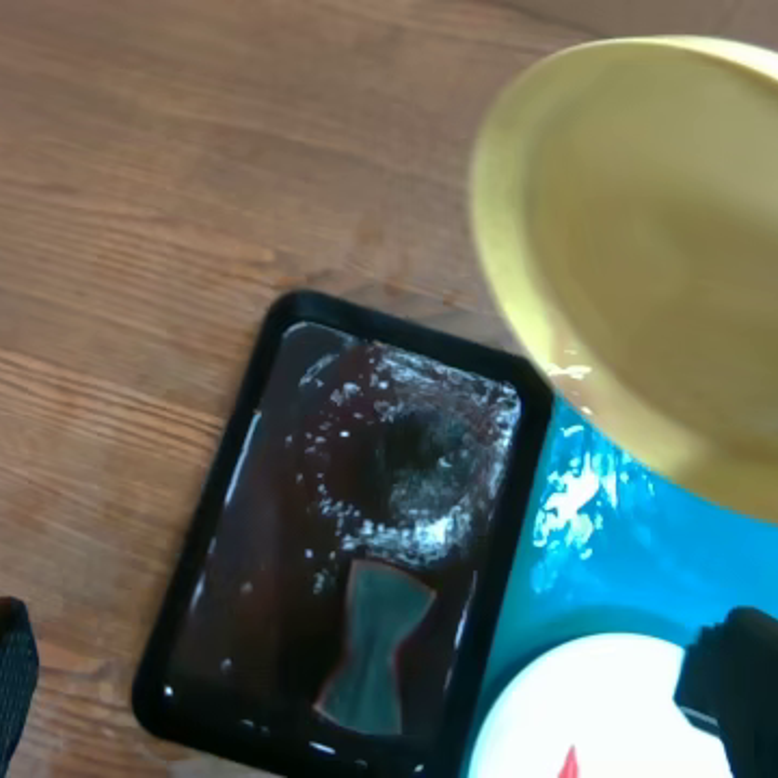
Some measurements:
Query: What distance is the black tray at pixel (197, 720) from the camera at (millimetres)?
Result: The black tray at pixel (197, 720) is at a depth of 410 mm.
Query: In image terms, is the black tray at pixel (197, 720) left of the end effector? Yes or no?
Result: Yes.
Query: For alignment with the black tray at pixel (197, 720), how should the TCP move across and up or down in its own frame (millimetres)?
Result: The in-plane displacement from the gripper axis to the black tray at pixel (197, 720) amounts to 105 mm to the left and 282 mm down.
